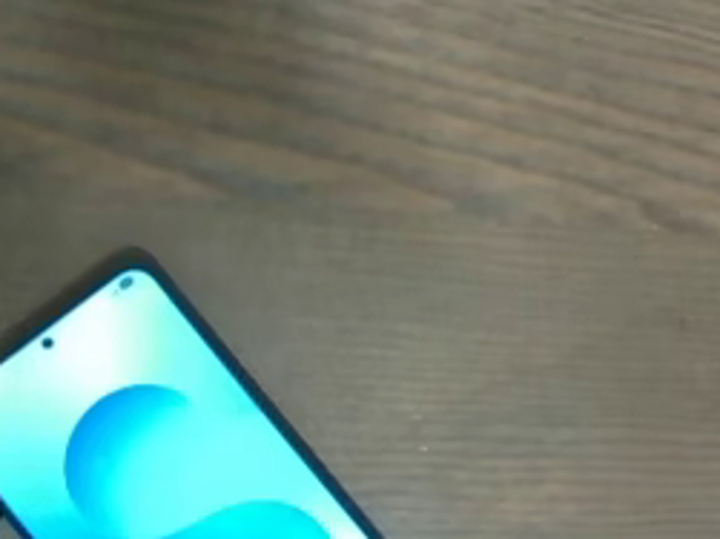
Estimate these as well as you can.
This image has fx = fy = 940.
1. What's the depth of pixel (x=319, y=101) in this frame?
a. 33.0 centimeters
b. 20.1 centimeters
a
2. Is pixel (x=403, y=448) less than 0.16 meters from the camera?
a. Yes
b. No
b
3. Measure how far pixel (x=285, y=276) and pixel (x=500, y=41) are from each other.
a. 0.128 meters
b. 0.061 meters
a
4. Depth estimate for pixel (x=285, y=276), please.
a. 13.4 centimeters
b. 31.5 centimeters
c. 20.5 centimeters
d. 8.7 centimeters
b
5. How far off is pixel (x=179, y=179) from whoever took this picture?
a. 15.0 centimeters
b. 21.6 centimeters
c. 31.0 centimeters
c
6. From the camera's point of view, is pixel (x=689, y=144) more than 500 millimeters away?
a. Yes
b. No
b
